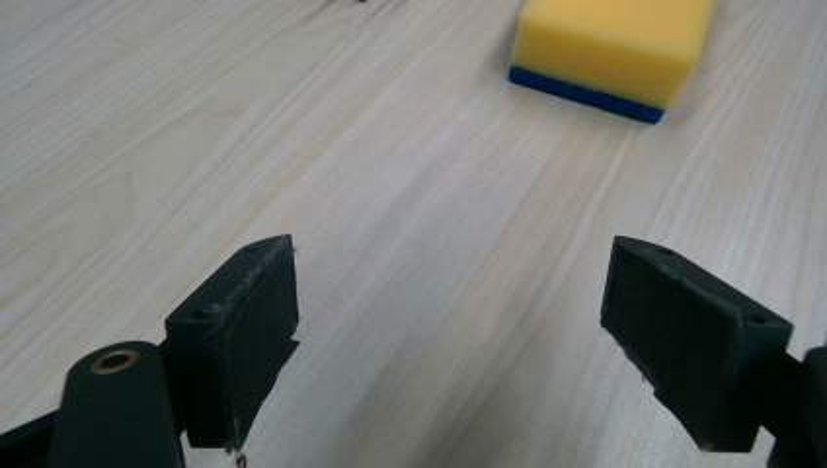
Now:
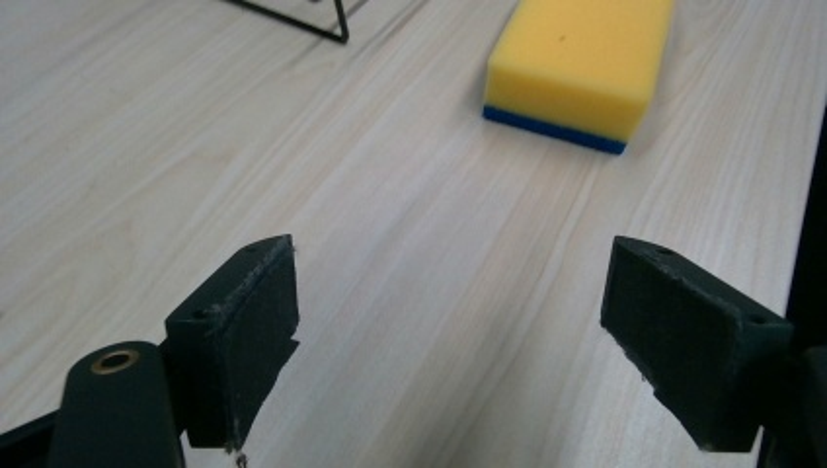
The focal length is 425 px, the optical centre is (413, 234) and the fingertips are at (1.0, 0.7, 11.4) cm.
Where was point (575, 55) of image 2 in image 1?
[616, 9]
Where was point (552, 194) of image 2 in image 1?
[581, 161]
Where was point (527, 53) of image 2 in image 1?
[563, 6]
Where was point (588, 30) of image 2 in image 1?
out of view
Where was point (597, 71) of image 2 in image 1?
[639, 28]
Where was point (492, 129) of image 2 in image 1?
[518, 92]
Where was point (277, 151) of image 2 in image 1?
[289, 106]
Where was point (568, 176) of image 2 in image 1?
[599, 144]
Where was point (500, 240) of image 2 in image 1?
[523, 208]
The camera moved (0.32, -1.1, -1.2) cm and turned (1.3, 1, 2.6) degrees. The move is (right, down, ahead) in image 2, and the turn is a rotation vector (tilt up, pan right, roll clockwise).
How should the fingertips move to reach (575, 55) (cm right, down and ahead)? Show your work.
Match in image 1: (616, 9)
Lens distortion: small
Corrected for the turn = (616, 9) rotated by (-1.3, -1, -2.6) degrees = (595, 14)
Shift in y = 14 - 55 = -41 px
Pixels from centre = 14 - 234 = -220 px
Depth = (focal length × move down - pixels from centre × move ahead) / shift = (425 × (-1.1) - (-220) × (-1.2)) / (-41) = (-467.5 - 264) / (-41) = -731.5 / (-41) = 17.8 cm
Right of the camera = (x - centre x) × depth / focal length = (575 - 413) × 17.8 / 425 = 6.8 cm
Down from the camera = (y - centre y) × depth / focal length = (55 - 234) × 17.8 / 425 = -7.5 cm
Offset = (right, down, depth) - fingertips = (6.8, -7.5, 17.8) - (1.0, 0.7, 11.4) = (5.8, -8.2, 6.4) cm
Would closing now pinch that exact spot? no
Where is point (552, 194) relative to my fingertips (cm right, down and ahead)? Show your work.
Match in image 1: (581, 161)
Lens distortion: small
Corrected for the turn = (581, 161) rotated by (-1.3, -1, -2.6) degrees = (569, 164)
Shift in y = 164 - 194 = -30 px
Pixels from centre = 164 - 234 = -70 px
Depth = (focal length × move down - pixels from centre × move ahead) / shift = (425 × (-1.1) - (-70) × (-1.2)) / (-30) = (-467.5 - 84) / (-30) = -551.5 / (-30) = 18.4 cm
Right of the camera = (x - centre x) × depth / focal length = (552 - 413) × 18.4 / 425 = 6.0 cm
Down from the camera = (y - centre y) × depth / focal length = (194 - 234) × 18.4 / 425 = -1.7 cm
Offset = (right, down, depth) - fingertips = (6.0, -1.7, 18.4) - (1.0, 0.7, 11.4) = (5.0, -2.4, 7.0) cm
Would closing now pinch that exact spot? no
